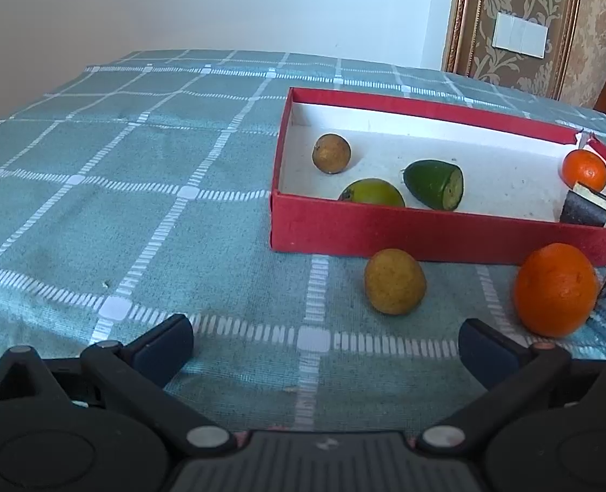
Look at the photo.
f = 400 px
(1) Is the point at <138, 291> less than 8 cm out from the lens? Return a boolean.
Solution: False
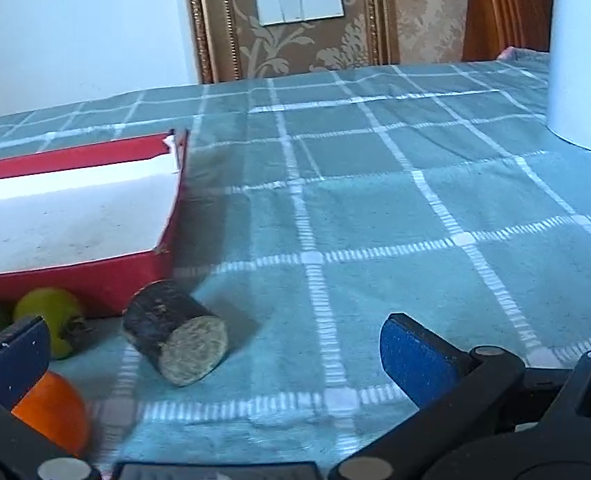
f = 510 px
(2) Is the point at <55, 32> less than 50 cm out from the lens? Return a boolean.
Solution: False
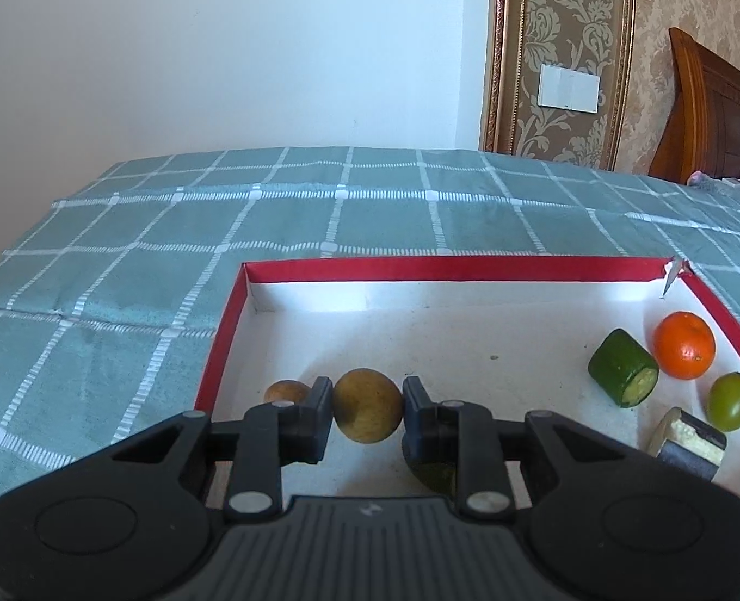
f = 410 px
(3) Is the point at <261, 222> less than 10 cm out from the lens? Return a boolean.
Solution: False
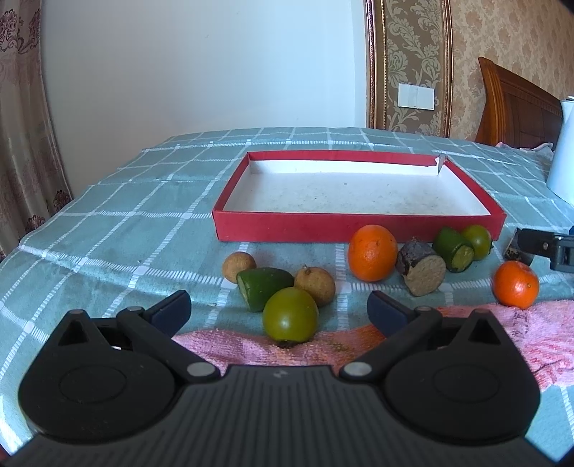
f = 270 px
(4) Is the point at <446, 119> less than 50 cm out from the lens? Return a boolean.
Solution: False
